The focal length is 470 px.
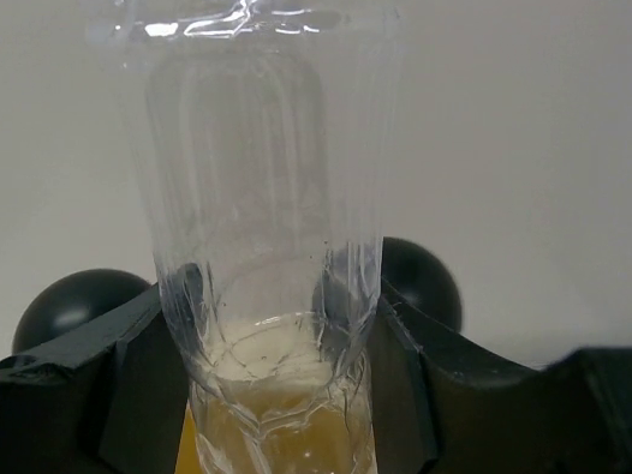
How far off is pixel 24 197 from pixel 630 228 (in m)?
0.674

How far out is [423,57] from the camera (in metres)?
0.437

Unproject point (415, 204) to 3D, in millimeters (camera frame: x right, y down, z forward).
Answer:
(107, -35, 515)

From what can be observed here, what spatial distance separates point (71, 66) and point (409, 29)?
0.985 feet

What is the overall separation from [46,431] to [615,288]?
27.53 inches

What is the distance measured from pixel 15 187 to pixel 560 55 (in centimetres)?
54.3

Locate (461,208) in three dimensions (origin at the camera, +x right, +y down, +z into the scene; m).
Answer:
(0.161, -0.032, 0.525)

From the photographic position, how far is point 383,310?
0.363 ft

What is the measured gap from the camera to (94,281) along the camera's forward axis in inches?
8.28

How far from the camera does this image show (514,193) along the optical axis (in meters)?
0.524

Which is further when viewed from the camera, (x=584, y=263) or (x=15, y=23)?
(x=584, y=263)

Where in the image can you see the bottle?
[266, 179]

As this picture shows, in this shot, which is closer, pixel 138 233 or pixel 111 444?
pixel 111 444

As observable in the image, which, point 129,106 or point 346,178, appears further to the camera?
point 346,178

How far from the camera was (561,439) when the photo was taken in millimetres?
42

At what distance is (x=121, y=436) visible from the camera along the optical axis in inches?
3.27

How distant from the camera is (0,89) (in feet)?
1.319

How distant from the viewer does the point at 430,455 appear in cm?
7.0
